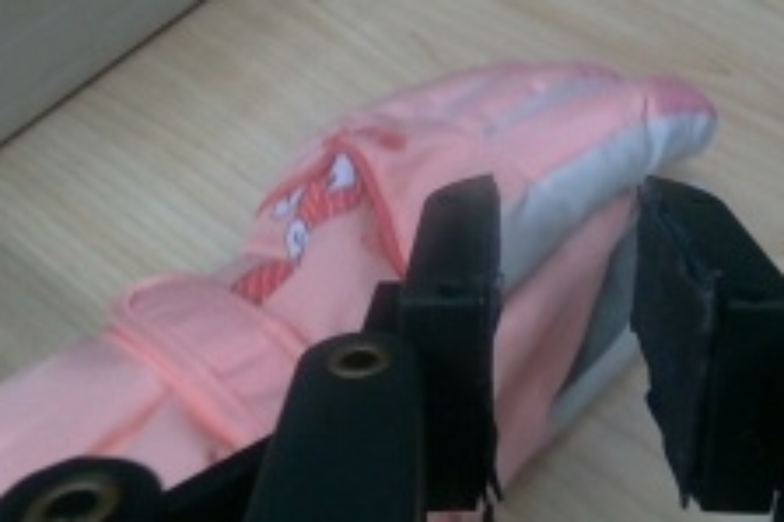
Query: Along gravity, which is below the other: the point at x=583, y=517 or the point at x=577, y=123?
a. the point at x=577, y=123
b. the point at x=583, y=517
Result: b.
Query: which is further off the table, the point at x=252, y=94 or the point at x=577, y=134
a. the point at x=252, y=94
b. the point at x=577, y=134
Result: b.
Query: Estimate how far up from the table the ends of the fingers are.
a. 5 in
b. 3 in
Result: a.
